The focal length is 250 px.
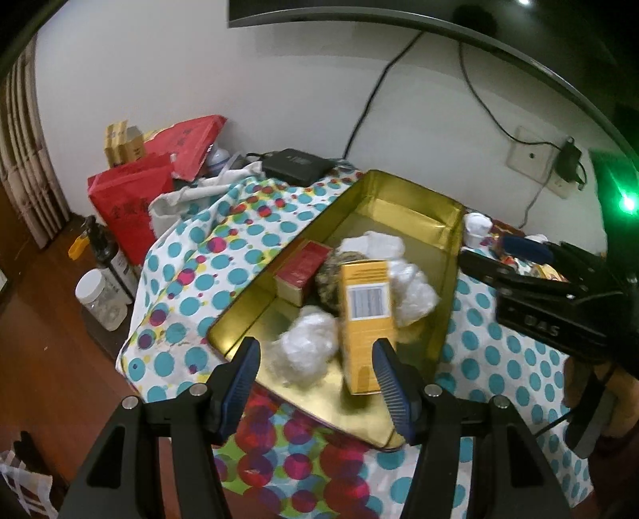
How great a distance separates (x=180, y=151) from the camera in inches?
15.75

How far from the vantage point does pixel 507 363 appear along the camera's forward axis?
0.195 metres

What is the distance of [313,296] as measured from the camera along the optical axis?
0.232 meters

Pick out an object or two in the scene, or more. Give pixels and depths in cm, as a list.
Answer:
- gold tin (415, 199): 34.1 cm

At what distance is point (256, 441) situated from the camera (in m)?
0.153

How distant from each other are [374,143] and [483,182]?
22.2cm

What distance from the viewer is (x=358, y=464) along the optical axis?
14.3cm

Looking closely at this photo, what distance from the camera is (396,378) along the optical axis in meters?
0.081

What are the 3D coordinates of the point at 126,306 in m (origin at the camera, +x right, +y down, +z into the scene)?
(-0.375, 0.061, 0.378)

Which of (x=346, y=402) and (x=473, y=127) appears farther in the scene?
(x=473, y=127)

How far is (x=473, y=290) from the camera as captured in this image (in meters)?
0.264

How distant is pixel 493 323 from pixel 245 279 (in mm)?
293

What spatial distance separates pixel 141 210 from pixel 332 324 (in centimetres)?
34.0

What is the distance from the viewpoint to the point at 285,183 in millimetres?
392

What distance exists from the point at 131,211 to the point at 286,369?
34.9 centimetres

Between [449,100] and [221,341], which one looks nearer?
[221,341]

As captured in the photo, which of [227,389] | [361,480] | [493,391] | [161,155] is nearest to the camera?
[227,389]

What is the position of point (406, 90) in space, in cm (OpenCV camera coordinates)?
(15.5, -31.2, 30.4)
